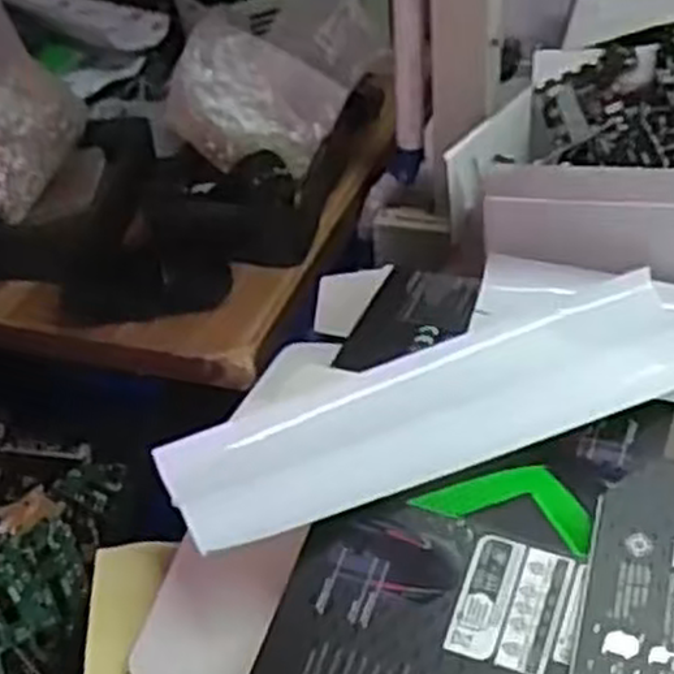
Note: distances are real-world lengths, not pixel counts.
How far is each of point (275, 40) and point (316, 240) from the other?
163 millimetres

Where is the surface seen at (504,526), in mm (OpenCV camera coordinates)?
(75, 85, 438)

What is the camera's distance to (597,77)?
2.227 feet

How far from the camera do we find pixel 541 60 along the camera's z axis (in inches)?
27.18

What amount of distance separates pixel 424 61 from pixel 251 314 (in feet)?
0.682

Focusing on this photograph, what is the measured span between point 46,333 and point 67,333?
22 millimetres

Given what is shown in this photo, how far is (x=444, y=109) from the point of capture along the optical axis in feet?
2.295

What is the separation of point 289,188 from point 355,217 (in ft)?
0.263

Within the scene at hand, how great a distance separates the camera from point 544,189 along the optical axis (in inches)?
22.85

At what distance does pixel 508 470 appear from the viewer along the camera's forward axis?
46.9 centimetres

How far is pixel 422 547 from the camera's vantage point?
431mm

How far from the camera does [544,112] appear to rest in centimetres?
69.5

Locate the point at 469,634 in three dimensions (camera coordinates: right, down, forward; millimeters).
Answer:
(56, 127, 410)

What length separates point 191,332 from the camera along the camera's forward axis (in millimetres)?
657

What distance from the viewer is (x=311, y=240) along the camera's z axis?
0.713m

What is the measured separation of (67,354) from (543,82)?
382 millimetres

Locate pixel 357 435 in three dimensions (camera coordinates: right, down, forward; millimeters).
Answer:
(10, 48, 473)
